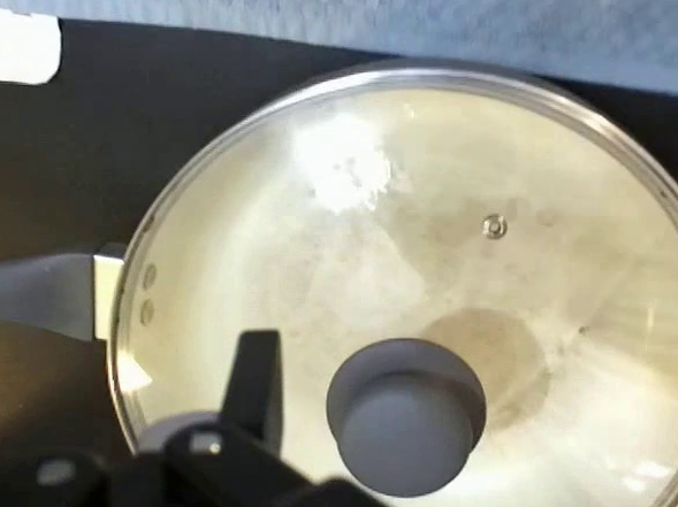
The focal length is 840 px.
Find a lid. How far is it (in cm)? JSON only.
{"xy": [429, 207], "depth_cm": 41.2}
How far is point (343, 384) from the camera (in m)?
0.332
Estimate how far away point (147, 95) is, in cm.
40.8
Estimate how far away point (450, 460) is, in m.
0.320
